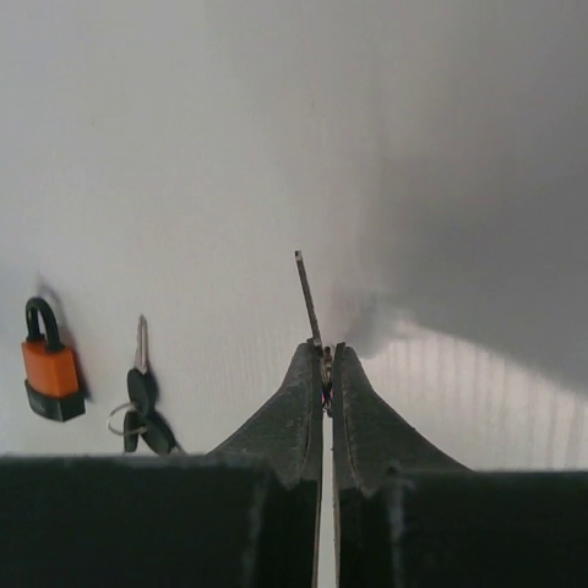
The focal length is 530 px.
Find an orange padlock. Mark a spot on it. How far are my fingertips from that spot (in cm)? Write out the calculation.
Where the fingertips would meet: at (329, 354), depth ~ 14.9 cm
Orange padlock: at (54, 395), depth ~ 30.9 cm
Forward = object depth - fingertip depth = 30.9 - 14.9 = 16.0 cm
Right of the fingertips ~ -16.3 cm
Down from the fingertips ~ 4.2 cm
Distance = sqrt(forward**2 + right**2 + down**2) = sqrt(16.0**2 + (-16.3)**2 + 4.2**2) = 23.2 cm
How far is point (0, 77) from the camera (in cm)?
26.4
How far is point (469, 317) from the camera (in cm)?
14.4
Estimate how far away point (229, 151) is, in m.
0.180
